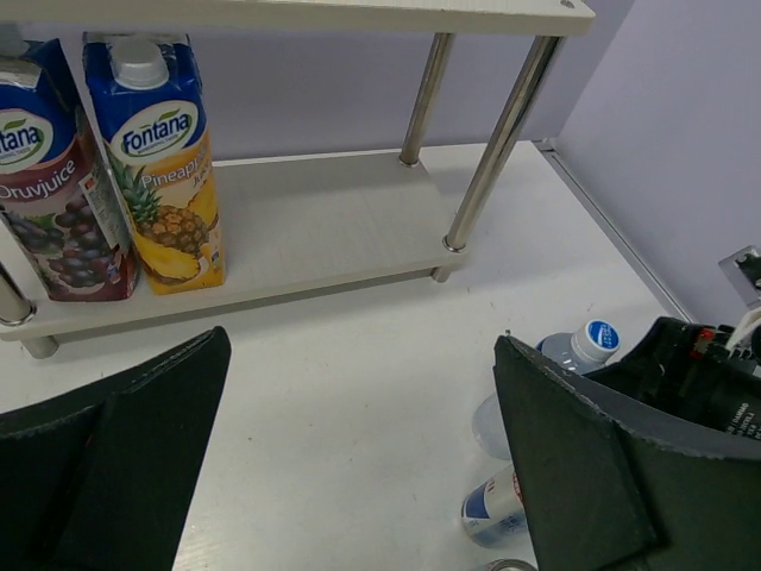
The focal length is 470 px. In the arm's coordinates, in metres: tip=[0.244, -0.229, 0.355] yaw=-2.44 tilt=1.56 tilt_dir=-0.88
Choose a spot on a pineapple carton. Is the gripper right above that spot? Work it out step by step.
Pineapple carton: at (161, 167)
Where the gripper would land: (285, 543)
Offset right in the image ≈ -0.133 m
Offset up in the image ≈ 0.202 m
Image right, in the arm's axes = (cos(yaw), sin(yaw)) = (cos(-2.44), sin(-2.44)) = (-0.764, -0.645)
Image up, in the arm's axes = (-sin(yaw), cos(yaw)) = (0.645, -0.764)
Move = offset right * image right + offset up * image up = -0.133 * (-0.764, -0.645) + 0.202 * (0.645, -0.764) = (0.232, -0.069) m
Target = tip + move = (0.244, -0.229) + (0.232, -0.069) = (0.476, -0.298) m
Distance to move = sqrt(0.232^2 + (-0.069)^2) = 0.242 m
Lined up (within 0.02 m)? 0.242 >= 0.02, so no
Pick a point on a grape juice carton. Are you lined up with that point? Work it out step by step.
Grape juice carton: at (48, 190)
Where the gripper would land: (285, 543)
Offset right in the image ≈ -0.202 m
Offset up in the image ≈ 0.172 m
Image right, in the arm's axes = (cos(yaw), sin(yaw)) = (cos(-2.44), sin(-2.44)) = (-0.764, -0.645)
Image up, in the arm's axes = (-sin(yaw), cos(yaw)) = (0.645, -0.764)
Move = offset right * image right + offset up * image up = -0.202 * (-0.764, -0.645) + 0.172 * (0.645, -0.764) = (0.265, -0.001) m
Target = tip + move = (0.244, -0.229) + (0.265, -0.001) = (0.509, -0.230) m
Distance to move = sqrt(0.265^2 + (-0.001)^2) = 0.265 m
Lined up (within 0.02 m)? 0.265 >= 0.02, so no
